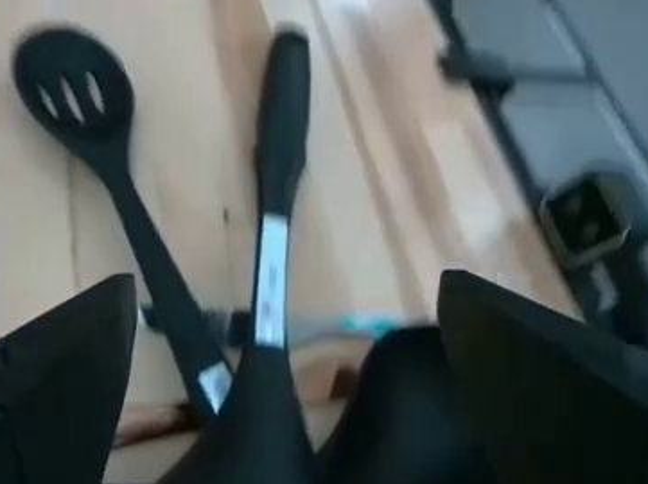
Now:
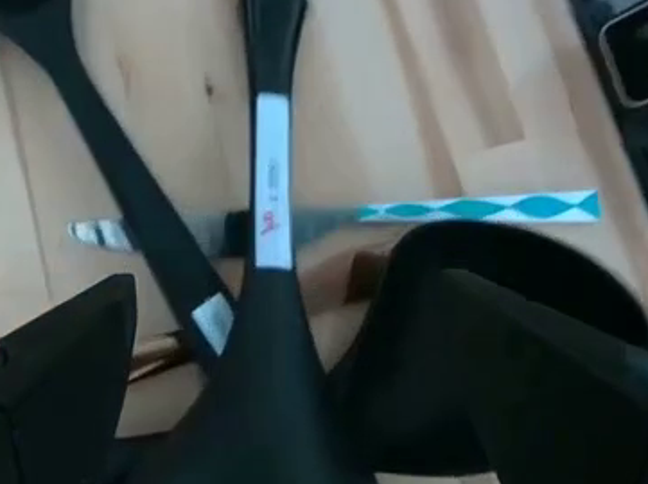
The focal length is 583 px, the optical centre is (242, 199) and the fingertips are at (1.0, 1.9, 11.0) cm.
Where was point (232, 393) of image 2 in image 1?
[224, 443]
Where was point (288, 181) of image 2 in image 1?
[283, 286]
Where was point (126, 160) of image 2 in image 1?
[159, 254]
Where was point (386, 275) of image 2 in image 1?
[363, 373]
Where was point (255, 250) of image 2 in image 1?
[254, 330]
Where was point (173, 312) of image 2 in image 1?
[182, 379]
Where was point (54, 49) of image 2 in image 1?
[114, 169]
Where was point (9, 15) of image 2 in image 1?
[83, 143]
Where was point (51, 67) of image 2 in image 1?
[108, 182]
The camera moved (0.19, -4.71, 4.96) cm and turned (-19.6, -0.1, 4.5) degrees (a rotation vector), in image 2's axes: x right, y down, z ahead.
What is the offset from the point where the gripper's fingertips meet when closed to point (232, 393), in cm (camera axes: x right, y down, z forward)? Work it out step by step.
In image 1: (224, 443)
Lens distortion: small
With the camera's turn undone = (224, 443) rotated by (19.6, 0.1, -4.5) degrees = (237, 231)
Disparity in y = 231 − 393 = -162 px
Pixels from centre = 231 − 199 = 32 px
Depth = (focal length × move down − pixels from centre × move ahead) ÷ disparity = (583 × (-4.71) − 32 × 4.96) ÷ (-162) = (-2745.93 − 158.72) ÷ (-162) = -2904.65 ÷ (-162) = 17.9 cm
Right of the camera = (x − centre x) × depth ÷ focal length = (232 − 242) × 17.9 ÷ 583 = -0.3 cm
Down from the camera = (y − centre y) × depth ÷ focal length = (393 − 199) × 17.9 ÷ 583 = 6.0 cm
Offset = (right, down, depth) − fingertips = (-0.3, 6.0, 17.9) − (1.0, 1.9, 11.0) = (-1.3, 4.1, 6.9) cm
Between the fingers? no
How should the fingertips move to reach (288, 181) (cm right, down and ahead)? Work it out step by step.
In image 1: (283, 286)
Lens distortion: small
With the camera's turn undone = (283, 286) rotated by (19.6, 0.1, -4.5) degrees = (283, 81)
Disparity in y = 81 − 181 = -100 px
Pixels from centre = 81 − 199 = -118 px
Depth = (focal length × move down − pixels from centre × move ahead) ÷ disparity = (583 × (-4.71) − (-118) × 4.96) ÷ (-100) = (-2745.93 − (-585.28)) ÷ (-100) = -2160.65 ÷ (-100) = 21.6 cm
Right of the camera = (x − centre x) × depth ÷ focal length = (288 − 242) × 21.6 ÷ 583 = 1.7 cm
Down from the camera = (y − centre y) × depth ÷ focal length = (181 − 199) × 21.6 ÷ 583 = -0.7 cm
Offset = (right, down, depth) − fingertips = (1.7, -0.7, 21.6) − (1.0, 1.9, 11.0) = (0.7, -2.6, 10.6) cm
Between the fingers? no
